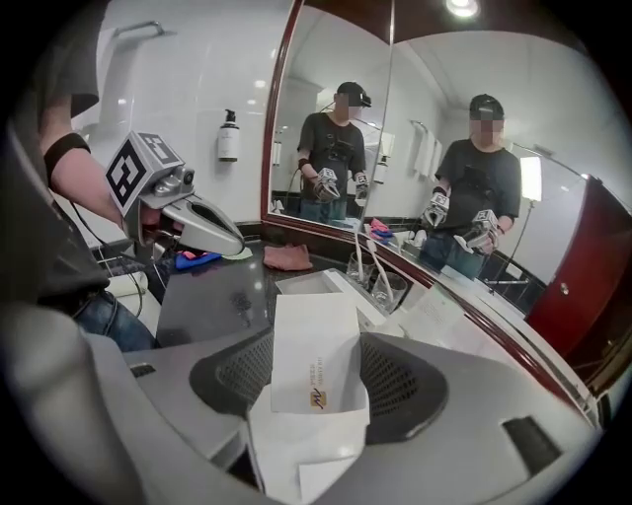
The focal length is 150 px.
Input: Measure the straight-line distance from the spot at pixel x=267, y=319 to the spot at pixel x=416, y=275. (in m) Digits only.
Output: 0.384
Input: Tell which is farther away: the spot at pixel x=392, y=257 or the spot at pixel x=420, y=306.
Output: spot at pixel x=392, y=257
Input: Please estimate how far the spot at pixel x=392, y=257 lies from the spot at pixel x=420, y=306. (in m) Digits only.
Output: 0.154
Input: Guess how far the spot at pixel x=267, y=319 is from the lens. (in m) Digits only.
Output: 0.313
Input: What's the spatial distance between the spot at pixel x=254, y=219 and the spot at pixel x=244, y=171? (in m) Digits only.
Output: 0.192
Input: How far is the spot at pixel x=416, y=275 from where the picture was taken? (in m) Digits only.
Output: 0.345
